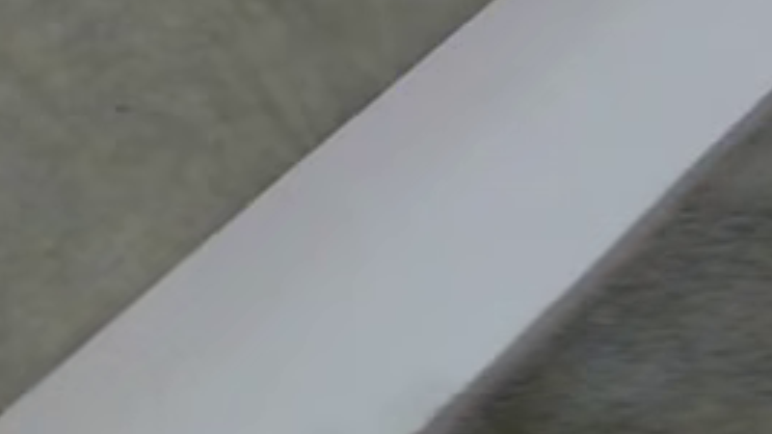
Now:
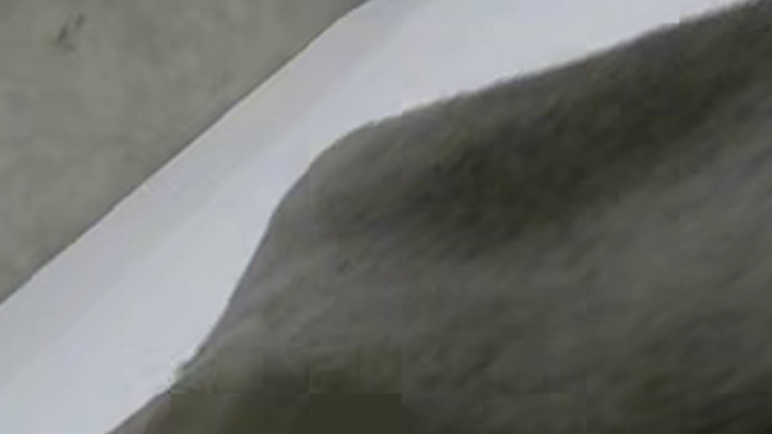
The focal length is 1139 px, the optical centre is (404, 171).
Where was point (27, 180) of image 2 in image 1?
out of view
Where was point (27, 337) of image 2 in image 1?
out of view
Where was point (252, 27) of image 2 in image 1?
out of view
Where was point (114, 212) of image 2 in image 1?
out of view
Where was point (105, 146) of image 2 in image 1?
out of view
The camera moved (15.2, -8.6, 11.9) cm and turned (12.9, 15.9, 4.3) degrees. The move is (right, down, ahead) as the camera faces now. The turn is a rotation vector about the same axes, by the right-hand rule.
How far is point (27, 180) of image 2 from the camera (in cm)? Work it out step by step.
Same point in image 1: out of view, so can't triangulate
Depth by eye ≈ 69.7 cm
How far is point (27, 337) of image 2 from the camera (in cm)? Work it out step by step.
Same point in image 1: out of view, so can't triangulate
Depth by eye ≈ 54.9 cm
